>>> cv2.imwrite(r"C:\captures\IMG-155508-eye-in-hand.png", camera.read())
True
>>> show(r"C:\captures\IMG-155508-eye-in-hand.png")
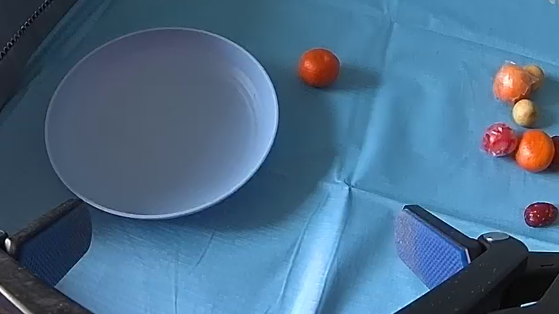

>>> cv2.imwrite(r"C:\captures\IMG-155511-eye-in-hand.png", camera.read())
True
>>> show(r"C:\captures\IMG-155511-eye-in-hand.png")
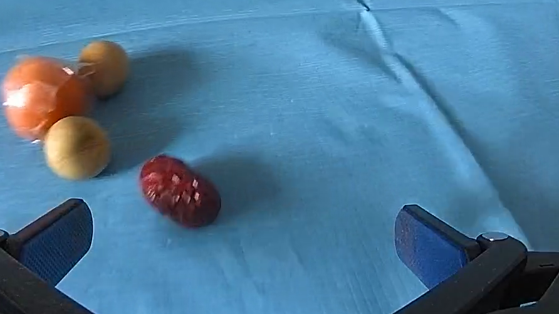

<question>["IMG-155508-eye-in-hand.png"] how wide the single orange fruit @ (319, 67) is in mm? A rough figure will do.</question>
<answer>39</answer>
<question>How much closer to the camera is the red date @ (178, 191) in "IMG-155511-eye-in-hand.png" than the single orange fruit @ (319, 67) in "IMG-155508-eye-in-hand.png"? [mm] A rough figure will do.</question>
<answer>259</answer>
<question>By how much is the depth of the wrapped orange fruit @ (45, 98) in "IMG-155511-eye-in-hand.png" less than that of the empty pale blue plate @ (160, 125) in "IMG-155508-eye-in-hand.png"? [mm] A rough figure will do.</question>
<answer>218</answer>
